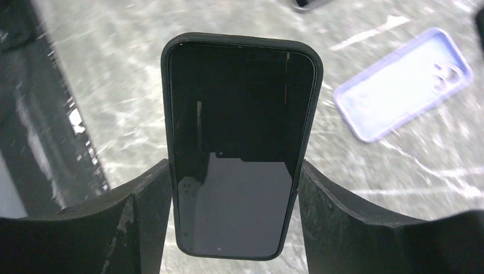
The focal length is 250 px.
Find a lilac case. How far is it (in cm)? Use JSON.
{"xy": [404, 85], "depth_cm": 30.3}
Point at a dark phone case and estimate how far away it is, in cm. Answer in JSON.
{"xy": [217, 39], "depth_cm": 10.9}
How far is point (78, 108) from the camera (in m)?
0.326
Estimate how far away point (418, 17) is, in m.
0.300
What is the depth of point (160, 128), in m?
0.322
